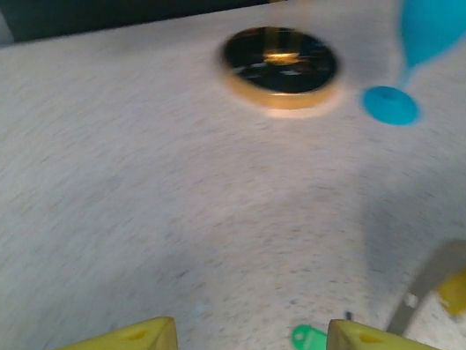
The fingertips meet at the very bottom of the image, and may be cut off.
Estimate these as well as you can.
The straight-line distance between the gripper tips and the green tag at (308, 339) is 7.0 inches.
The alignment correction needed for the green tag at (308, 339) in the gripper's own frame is 1.7 inches to the right and 5.0 inches down.
